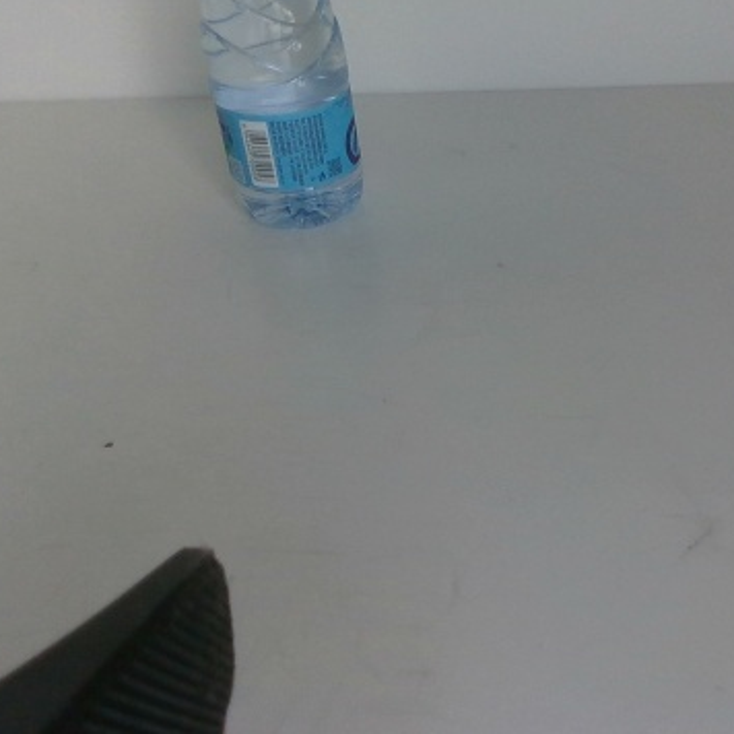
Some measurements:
Query: What is the current distance between the fingertips and the bottle, in mm?
Result: about 356 millimeters
